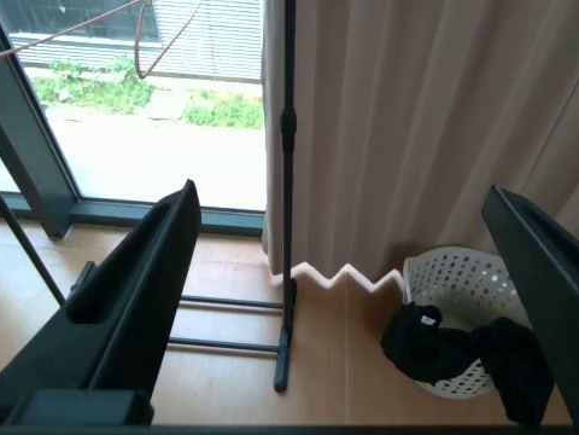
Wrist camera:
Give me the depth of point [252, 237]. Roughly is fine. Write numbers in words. one hundred sixty centimetres
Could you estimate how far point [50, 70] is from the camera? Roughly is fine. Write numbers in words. one hundred thirty-six centimetres
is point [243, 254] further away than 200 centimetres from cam no
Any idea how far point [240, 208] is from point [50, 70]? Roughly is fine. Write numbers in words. eighty-two centimetres
